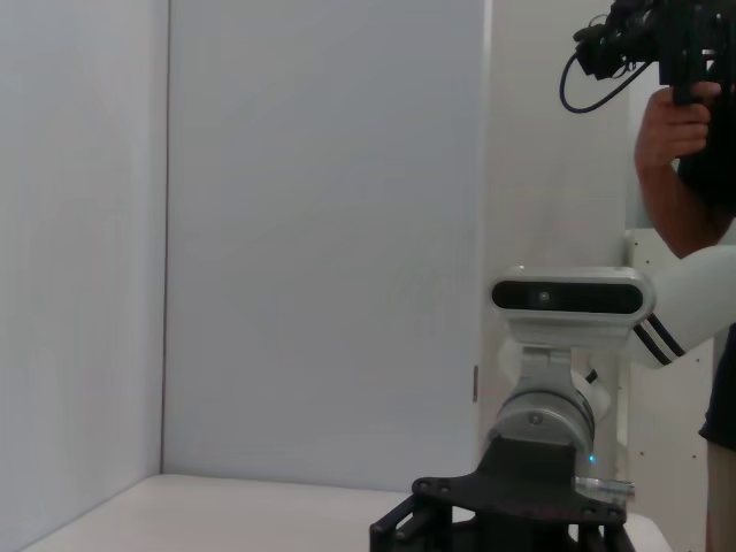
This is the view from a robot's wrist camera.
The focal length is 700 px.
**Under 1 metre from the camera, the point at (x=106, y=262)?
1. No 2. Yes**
2.

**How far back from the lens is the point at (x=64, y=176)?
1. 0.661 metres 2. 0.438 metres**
1.

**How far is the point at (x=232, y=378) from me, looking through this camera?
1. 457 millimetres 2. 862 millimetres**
2.

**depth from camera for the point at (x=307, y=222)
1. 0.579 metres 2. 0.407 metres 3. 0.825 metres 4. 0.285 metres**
3.

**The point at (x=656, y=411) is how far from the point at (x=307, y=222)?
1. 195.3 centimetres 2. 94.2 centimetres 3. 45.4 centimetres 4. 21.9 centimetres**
2.

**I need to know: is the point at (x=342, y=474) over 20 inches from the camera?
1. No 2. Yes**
2.

